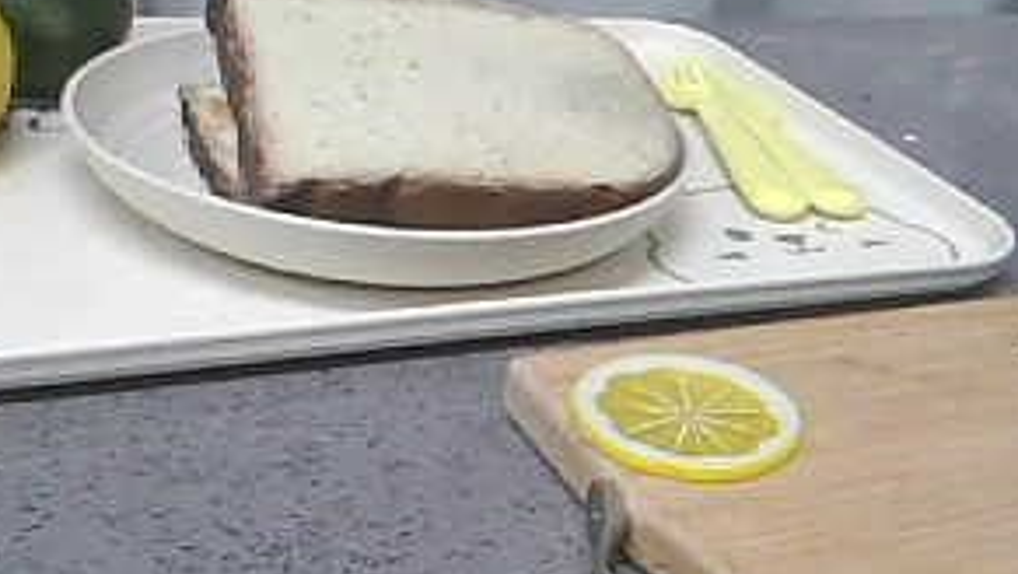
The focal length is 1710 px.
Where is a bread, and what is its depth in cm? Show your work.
Position in the image: (418, 110)
Edges: (227, 91), (676, 135)
Apparent span = sqrt((676 - 227)**2 + (135 - 91)**2) = 451 px
True span ~ 13.8 cm
Depth = focal length * true span / apparent span = 1710 * 13.8 / 451 = 52.3 cm
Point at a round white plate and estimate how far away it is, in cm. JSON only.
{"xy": [124, 117], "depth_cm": 55.8}
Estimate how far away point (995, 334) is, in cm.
50.5
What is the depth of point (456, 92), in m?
0.526
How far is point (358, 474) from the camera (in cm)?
41.9
